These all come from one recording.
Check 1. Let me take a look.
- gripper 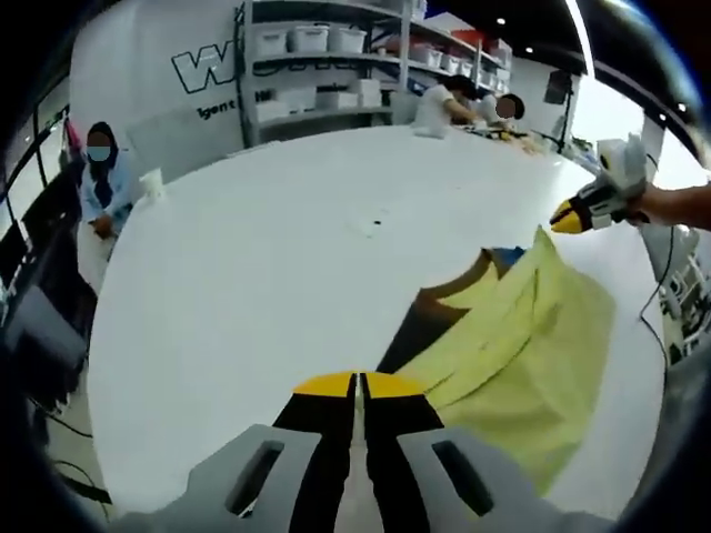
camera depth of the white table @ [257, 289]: 23.9 cm
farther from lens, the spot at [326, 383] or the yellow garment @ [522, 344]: The yellow garment @ [522, 344]
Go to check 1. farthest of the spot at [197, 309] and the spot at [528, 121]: The spot at [528, 121]
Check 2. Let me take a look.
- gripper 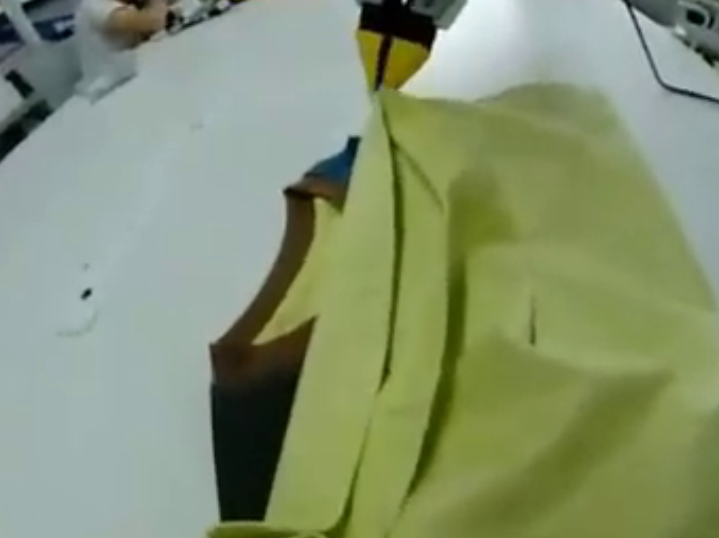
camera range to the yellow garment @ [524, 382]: 14.5 cm
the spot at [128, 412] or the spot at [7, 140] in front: The spot at [128, 412]
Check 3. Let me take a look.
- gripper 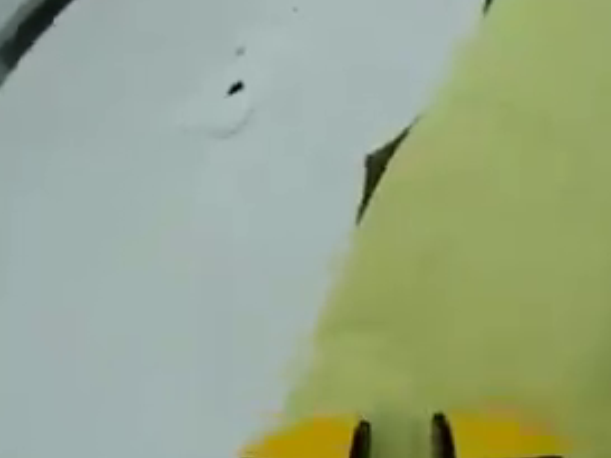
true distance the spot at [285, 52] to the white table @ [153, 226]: 11.8 cm
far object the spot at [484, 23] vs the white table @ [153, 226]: The white table @ [153, 226]
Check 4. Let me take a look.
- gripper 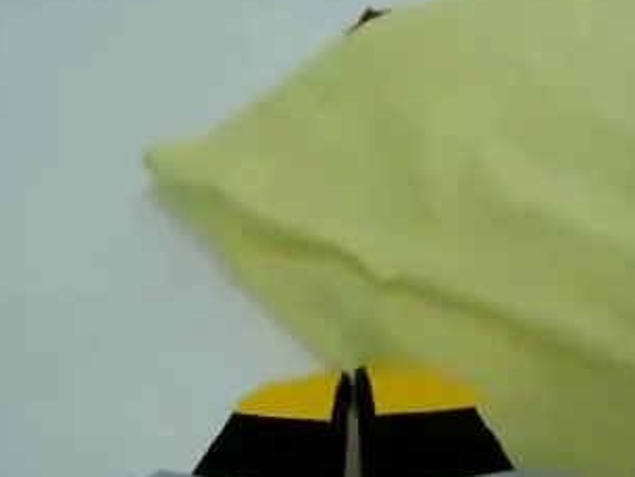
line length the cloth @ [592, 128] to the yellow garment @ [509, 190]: 5.7 cm
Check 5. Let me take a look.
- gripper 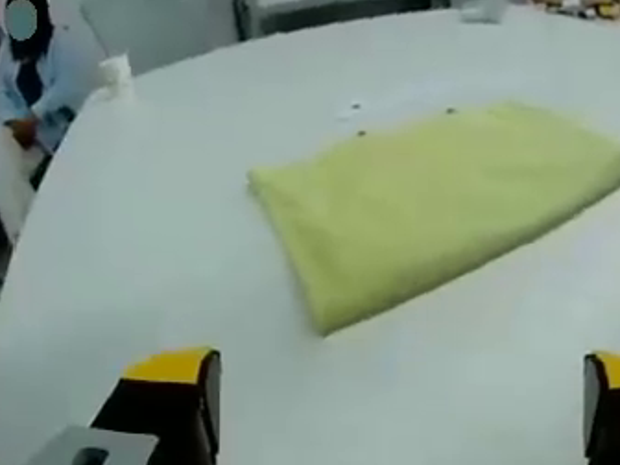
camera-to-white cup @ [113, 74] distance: 72.6 cm
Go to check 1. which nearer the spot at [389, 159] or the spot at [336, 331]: The spot at [336, 331]
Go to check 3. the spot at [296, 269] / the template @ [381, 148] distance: 5.7 cm
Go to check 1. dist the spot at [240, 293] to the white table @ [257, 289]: 2.0 cm
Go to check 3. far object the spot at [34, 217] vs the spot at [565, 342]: The spot at [34, 217]
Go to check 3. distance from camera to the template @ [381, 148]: 18.2 cm
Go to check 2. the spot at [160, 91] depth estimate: 58.7 cm
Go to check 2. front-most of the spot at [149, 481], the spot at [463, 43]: The spot at [149, 481]
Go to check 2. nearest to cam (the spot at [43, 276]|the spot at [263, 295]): The spot at [263, 295]
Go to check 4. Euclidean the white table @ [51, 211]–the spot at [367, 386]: 16.4 cm
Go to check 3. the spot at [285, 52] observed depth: 25.2 cm
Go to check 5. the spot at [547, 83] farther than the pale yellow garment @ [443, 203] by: 18.3 cm
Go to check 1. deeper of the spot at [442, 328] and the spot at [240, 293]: The spot at [240, 293]
